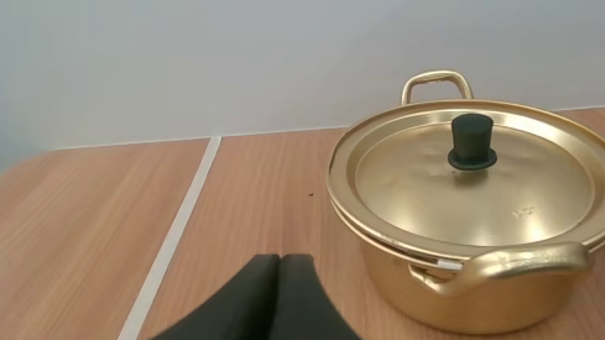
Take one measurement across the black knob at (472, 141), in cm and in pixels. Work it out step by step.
Real size ≈ 3.3 cm
Endpoints: (472, 113), (472, 170)
Size in the image = 170 − 113 = 57 px
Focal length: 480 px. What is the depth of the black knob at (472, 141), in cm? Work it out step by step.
Depth = focal length × real size ÷ size in the image = 480 × 3.3 ÷ 57 = 27.8 cm
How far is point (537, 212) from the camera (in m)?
0.241
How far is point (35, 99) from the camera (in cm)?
49.0
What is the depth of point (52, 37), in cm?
45.6
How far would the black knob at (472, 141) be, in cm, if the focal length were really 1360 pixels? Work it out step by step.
Depth = focal length × real size ÷ size in the image = 1360 × 3.3 ÷ 57 = 78.7 cm
